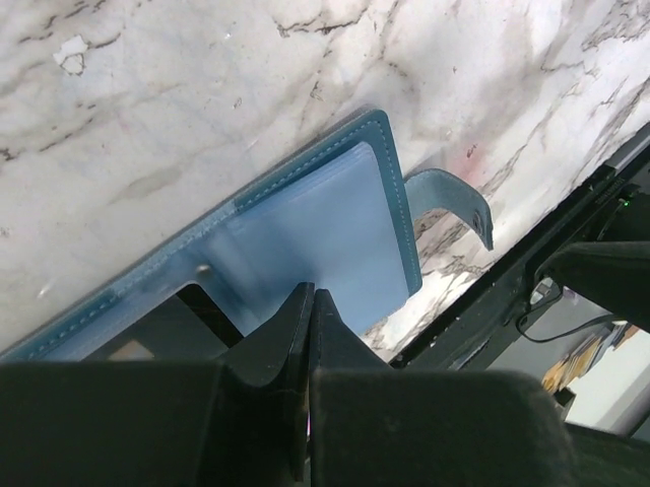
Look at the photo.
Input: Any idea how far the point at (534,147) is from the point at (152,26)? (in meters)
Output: 0.200
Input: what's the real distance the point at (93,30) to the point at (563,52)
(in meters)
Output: 0.197
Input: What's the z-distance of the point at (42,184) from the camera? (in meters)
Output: 0.091
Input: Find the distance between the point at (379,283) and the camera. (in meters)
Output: 0.167
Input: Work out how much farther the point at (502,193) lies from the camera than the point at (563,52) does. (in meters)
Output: 0.035
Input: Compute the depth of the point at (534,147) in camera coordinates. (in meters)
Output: 0.217
